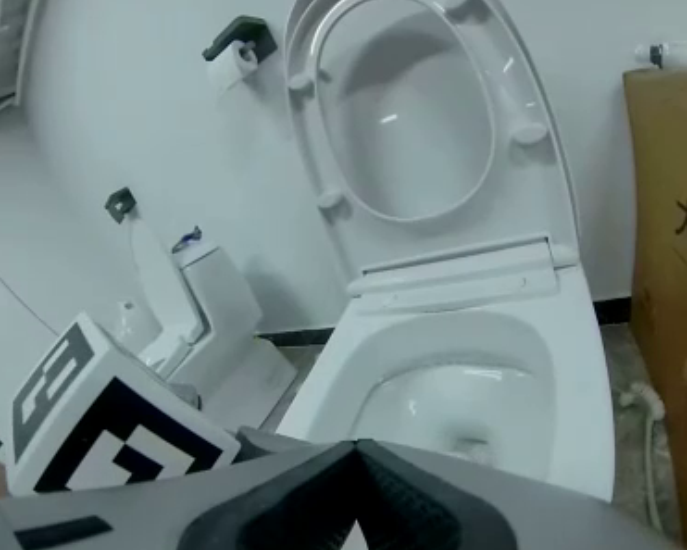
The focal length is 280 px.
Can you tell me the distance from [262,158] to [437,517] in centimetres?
97.1

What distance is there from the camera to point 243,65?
0.62 metres

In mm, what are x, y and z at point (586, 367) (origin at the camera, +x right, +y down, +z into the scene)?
(226, 81, 199)

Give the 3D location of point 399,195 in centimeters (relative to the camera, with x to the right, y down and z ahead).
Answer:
(9.0, -13.2, 45.0)

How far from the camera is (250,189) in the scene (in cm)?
95.7

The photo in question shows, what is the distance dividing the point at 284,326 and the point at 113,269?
5.521 feet

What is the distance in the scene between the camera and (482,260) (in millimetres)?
380

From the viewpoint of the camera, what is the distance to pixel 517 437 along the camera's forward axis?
32.6 cm

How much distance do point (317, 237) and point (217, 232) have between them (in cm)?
50.5

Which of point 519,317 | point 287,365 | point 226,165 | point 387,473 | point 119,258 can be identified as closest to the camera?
point 387,473

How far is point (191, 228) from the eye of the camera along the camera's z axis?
4.020ft

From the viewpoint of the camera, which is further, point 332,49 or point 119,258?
point 119,258

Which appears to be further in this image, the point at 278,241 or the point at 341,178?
the point at 278,241

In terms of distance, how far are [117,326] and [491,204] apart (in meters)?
2.02

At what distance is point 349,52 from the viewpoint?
1.341 ft

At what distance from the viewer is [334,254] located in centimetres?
50.4

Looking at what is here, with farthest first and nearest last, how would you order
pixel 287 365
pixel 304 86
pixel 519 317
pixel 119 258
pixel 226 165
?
pixel 119 258 → pixel 287 365 → pixel 226 165 → pixel 304 86 → pixel 519 317

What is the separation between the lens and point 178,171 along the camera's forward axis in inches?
42.00

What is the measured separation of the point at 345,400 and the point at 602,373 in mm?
303

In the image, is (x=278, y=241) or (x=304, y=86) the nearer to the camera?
(x=304, y=86)

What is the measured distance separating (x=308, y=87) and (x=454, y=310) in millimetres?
401

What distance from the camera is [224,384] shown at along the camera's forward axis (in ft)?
2.96

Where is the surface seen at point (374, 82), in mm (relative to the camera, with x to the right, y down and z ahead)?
(48, -315, 413)
